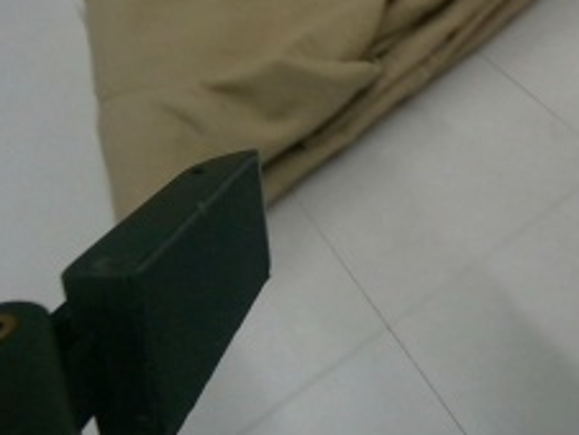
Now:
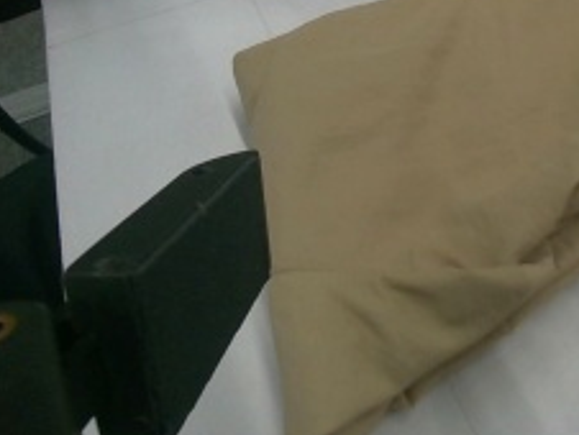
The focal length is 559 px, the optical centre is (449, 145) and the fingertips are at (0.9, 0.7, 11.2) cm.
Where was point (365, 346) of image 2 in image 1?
[184, 140]
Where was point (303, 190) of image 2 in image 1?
[130, 34]
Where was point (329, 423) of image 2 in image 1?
[147, 197]
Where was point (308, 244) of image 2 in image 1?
[133, 71]
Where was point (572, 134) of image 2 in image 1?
out of view
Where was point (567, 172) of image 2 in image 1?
out of view
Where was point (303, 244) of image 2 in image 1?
[128, 72]
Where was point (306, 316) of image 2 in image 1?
[128, 124]
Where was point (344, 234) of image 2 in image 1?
[169, 61]
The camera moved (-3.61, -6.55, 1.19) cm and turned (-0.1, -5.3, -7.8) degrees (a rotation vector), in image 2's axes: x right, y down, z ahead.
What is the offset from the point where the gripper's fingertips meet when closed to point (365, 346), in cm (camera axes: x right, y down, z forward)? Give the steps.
In image 1: (184, 140)
Lens distortion: small
With the camera's turn undone = (184, 140) rotated by (0.1, 5.3, 7.8) degrees = (248, 108)
Parallax in y = 108 - 346 = -238 px
Pixels from centre = 108 - 145 = -37 px
Depth = (focal length * move down - pixels from centre * move ahead) / parallax = (559 * (-6.55) - (-37) * 1.19) / (-238) = (-3661.45 - (-44.03)) / (-238) = -3617.42 / (-238) = 15.2 cm
Right of the camera = (x - centre x) * depth / focal length = (365 - 449) * 15.2 / 559 = -2.3 cm
Down from the camera = (y - centre y) * depth / focal length = (346 - 145) * 15.2 / 559 = 5.5 cm
Offset = (right, down, depth) - fingertips = (-2.3, 5.5, 15.2) - (0.9, 0.7, 11.2) = (-3.2, 4.8, 4.0) cm
Between the fingers? no
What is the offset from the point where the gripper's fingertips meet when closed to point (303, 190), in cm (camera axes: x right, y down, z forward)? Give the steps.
In image 1: (130, 34)
Lens distortion: small
With the camera's turn undone = (130, 34) rotated by (0.1, 5.3, 7.8) degrees = (212, 1)
Parallax in y = 1 - 190 = -189 px
Pixels from centre = 1 - 145 = -144 px
Depth = (focal length * move down - pixels from centre * move ahead) / parallax = (559 * (-6.55) - (-144) * 1.19) / (-189) = (-3661.45 - (-171.36)) / (-189) = -3490.09 / (-189) = 18.5 cm
Right of the camera = (x - centre x) * depth / focal length = (303 - 449) * 18.5 / 559 = -4.8 cm
Down from the camera = (y - centre y) * depth / focal length = (190 - 145) * 18.5 / 559 = 1.5 cm
Offset = (right, down, depth) - fingertips = (-4.8, 1.5, 18.5) - (0.9, 0.7, 11.2) = (-5.7, 0.8, 7.3) cm
Between the fingers? no
